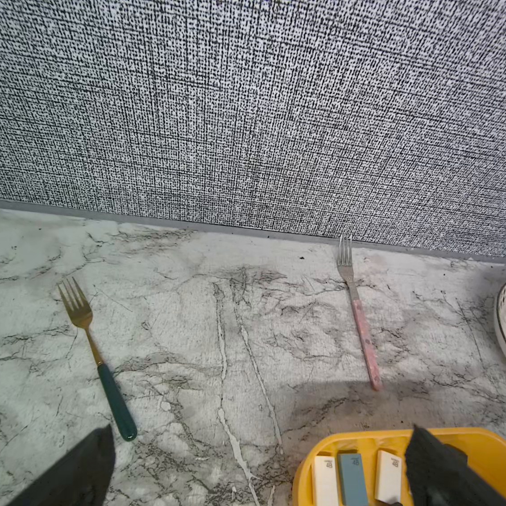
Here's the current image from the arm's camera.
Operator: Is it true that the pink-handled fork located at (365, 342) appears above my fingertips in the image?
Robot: Yes.
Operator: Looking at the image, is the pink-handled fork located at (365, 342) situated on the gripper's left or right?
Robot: Right.
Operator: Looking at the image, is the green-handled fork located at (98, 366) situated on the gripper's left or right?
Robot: Left.
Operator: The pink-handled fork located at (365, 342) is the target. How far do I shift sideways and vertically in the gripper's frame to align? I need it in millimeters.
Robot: Right by 148 millimeters / down by 168 millimeters.
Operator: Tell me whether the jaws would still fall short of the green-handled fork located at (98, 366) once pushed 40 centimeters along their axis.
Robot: No.
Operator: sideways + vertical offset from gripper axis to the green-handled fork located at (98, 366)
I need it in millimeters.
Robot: Left by 169 millimeters / down by 147 millimeters.
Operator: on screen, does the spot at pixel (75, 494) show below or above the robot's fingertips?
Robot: Below.
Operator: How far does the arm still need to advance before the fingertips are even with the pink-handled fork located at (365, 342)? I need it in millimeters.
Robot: 251 millimeters.
